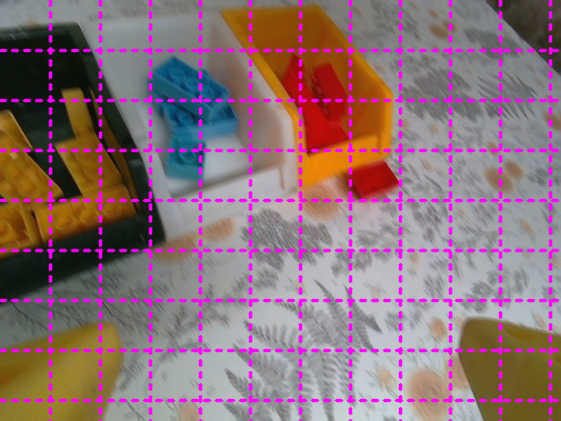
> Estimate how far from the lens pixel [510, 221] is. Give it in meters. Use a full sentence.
Pixel [510, 221] sits 0.407 m from the camera.
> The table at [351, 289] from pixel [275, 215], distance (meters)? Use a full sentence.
From the table at [351, 289] to pixel [275, 215] it is 0.097 m.
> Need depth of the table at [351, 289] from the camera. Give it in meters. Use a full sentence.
The distance from the camera to the table at [351, 289] is 0.308 m.
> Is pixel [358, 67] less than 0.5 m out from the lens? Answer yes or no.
Yes
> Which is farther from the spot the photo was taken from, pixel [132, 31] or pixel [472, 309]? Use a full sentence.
Between pixel [132, 31] and pixel [472, 309], the object deeper in the scene is pixel [472, 309].
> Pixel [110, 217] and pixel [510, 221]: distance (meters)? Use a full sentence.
The estimated distance from pixel [510, 221] to pixel [110, 217] is 0.431 m.
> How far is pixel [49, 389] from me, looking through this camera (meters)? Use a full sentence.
From the viewpoint of this photo, pixel [49, 389] is 0.067 m away.
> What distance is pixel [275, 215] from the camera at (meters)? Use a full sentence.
Seen from the camera, pixel [275, 215] lies at a depth of 0.324 m.
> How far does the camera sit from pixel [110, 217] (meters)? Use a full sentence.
Pixel [110, 217] lies at roughly 0.258 m from the camera.
